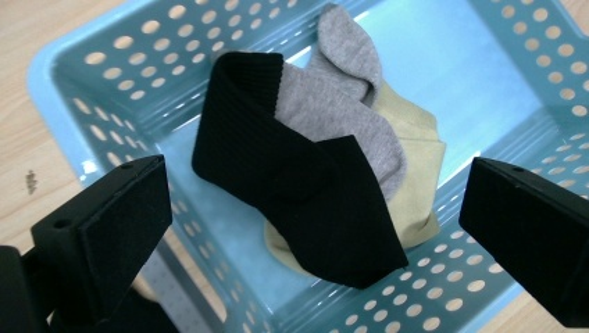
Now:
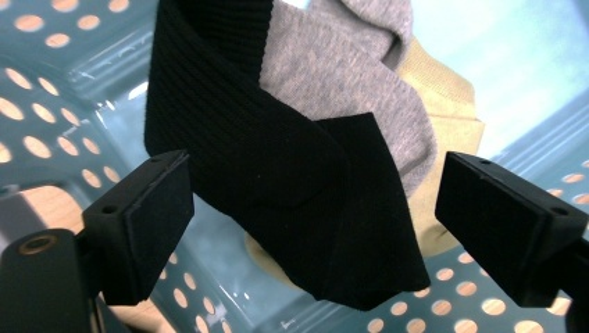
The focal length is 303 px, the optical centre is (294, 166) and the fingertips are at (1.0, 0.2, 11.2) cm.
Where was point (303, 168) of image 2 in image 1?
[306, 173]
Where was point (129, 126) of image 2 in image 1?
[179, 153]
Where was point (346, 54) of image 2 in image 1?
[334, 97]
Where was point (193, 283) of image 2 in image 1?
[226, 269]
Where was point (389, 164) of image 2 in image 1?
[369, 172]
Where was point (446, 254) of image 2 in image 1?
[424, 245]
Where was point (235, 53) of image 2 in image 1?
[259, 99]
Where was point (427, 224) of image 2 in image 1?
[407, 222]
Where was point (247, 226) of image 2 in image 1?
[269, 215]
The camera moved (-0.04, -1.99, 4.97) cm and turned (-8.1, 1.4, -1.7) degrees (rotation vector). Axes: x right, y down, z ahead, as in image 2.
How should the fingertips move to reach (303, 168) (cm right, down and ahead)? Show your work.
Match in image 1: (306, 173)
Lens distortion: small
Corrected for the turn = (306, 173) rotated by (8.1, -1.4, 1.7) degrees = (299, 130)
Disparity in y = 130 − 168 = -38 px
Pixels from centre = 130 − 166 = -36 px
Depth = (focal length × move down − pixels from centre × move ahead) / disparity = (303 × (-1.99) − (-36) × 4.97) / (-38) = (-602.97 − (-178.92)) / (-38) = -424.05 / (-38) = 11.2 cm
Right of the camera = (x − centre x) × depth / focal length = (303 − 294) × 11.2 / 303 = 0.3 cm
Down from the camera = (y − centre y) × depth / focal length = (168 − 166) × 11.2 / 303 = 0.1 cm
Offset = (right, down, depth) − fingertips = (0.3, 0.1, 11.2) − (1.0, 0.2, 11.2) = (-0.7, -0.1, 0.0) cm
Would closing now pinch that exact spot? yes
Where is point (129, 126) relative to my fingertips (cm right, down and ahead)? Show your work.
Match in image 1: (179, 153)
Lens distortion: small
Corrected for the turn = (179, 153) rotated by (8.1, -1.4, 1.7) degrees = (169, 106)
Disparity in x = 169 − 129 = 40 px
Pixels from centre = 169 − 294 = -125 px
Depth = (focal length × move right − pixels from centre × move ahead) / disparity = (303 × (-0.04) − (-125) × 4.97) / 40 = (-12.12 − (-621.25)) / 40 = 609.13 / 40 = 15.2 cm
Right of the camera = (x − centre x) × depth / focal length = (129 − 294) × 15.2 / 303 = -8.3 cm
Down from the camera = (y − centre y) × depth / focal length = (126 − 166) × 15.2 / 303 = -2.0 cm
Offset = (right, down, depth) − fingertips = (-8.3, -2.0, 15.2) − (1.0, 0.2, 11.2) = (-9.3, -2.2, 4.0) cm
Would closing now pinch that exact spot? no
